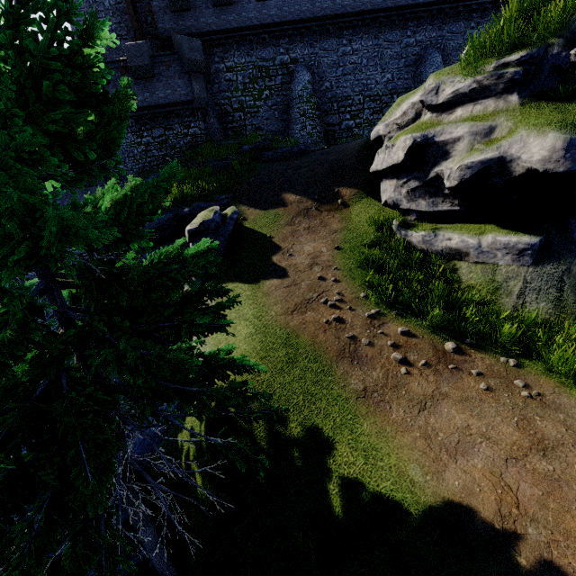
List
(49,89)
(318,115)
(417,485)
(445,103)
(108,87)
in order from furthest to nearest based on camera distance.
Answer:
(318,115), (108,87), (445,103), (417,485), (49,89)

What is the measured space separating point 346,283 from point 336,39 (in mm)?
22212

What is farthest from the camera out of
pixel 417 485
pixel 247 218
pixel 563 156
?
pixel 247 218

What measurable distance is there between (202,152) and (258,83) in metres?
8.54

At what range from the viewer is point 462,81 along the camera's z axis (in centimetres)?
866

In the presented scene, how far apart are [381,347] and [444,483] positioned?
350cm

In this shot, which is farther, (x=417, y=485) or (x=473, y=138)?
(x=473, y=138)

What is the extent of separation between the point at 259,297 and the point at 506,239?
791cm

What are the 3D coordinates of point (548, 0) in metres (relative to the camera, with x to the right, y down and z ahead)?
(7.95, -8.78, 8.79)

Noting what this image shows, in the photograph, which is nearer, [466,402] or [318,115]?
[466,402]

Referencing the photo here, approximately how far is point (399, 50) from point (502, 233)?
21.9m

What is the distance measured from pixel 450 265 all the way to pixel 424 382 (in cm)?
495

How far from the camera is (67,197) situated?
53.6ft

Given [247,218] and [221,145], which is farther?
[221,145]

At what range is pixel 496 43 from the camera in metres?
8.74

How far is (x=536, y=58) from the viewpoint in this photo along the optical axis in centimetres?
771

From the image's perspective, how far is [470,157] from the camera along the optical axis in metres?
8.37

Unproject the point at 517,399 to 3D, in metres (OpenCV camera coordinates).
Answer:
(5.17, 2.51, 6.50)

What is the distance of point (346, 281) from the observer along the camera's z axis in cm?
1050

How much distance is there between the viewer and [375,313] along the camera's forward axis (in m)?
9.13

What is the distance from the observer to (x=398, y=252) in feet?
37.3

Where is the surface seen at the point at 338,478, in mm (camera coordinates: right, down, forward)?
(969, 3627, 5488)

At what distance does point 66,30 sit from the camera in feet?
9.73
